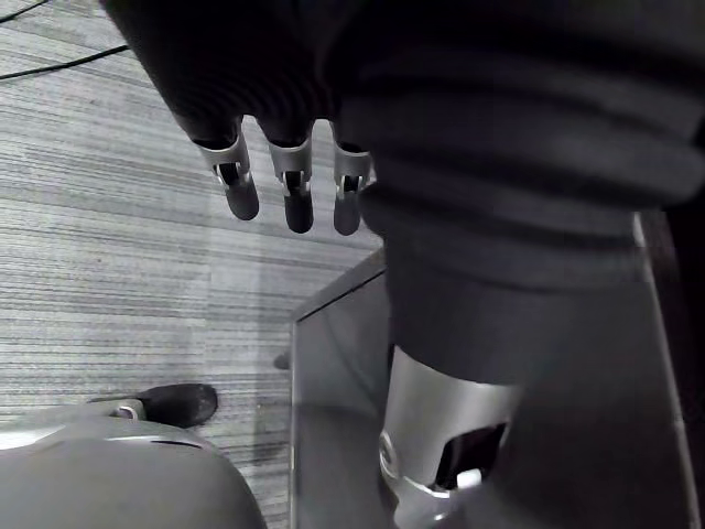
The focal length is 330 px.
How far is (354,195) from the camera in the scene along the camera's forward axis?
0.136m

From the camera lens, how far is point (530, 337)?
61 mm

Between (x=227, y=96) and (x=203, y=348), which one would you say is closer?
(x=227, y=96)

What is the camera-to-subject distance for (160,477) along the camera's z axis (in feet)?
0.506

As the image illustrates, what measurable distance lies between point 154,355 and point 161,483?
1.484ft

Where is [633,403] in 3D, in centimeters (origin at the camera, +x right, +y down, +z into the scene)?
(6.9, 3.3, 8.3)

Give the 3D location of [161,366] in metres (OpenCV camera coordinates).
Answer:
(-0.320, 0.146, 0.533)

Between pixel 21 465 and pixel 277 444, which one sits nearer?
pixel 21 465

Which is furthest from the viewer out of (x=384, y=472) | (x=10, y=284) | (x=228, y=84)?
(x=10, y=284)

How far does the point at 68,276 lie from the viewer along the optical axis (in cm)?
51.2

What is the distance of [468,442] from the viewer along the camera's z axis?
0.079 metres

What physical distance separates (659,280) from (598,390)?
3.4 centimetres

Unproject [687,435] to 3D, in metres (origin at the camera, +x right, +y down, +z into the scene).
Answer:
(0.074, 0.036, 0.073)

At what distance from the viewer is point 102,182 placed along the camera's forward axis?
1.835 feet

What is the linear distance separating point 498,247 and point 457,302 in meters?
0.013

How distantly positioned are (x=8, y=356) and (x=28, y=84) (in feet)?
1.462

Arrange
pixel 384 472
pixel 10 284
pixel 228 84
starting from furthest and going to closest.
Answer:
pixel 10 284, pixel 384 472, pixel 228 84

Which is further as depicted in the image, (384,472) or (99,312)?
(99,312)

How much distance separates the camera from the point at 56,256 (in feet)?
1.677

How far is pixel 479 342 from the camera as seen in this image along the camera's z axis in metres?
0.062

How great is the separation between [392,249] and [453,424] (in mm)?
41

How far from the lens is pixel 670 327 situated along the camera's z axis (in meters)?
0.079

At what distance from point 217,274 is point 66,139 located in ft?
1.079
